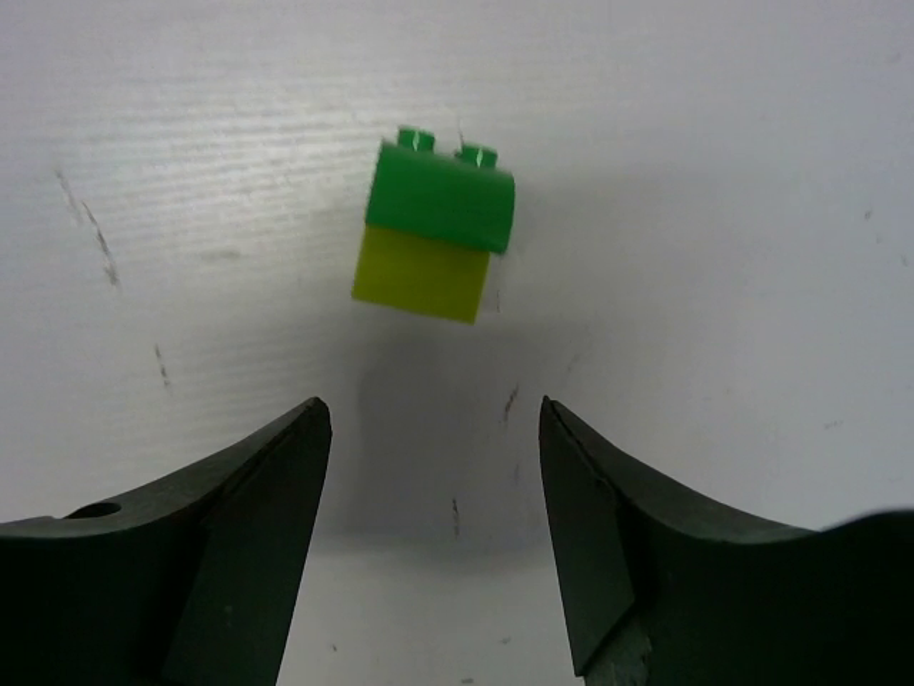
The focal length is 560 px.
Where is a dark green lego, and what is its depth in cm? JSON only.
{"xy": [454, 199], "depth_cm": 12.5}
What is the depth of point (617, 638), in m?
0.080
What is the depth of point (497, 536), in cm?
19.4
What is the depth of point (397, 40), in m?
0.153
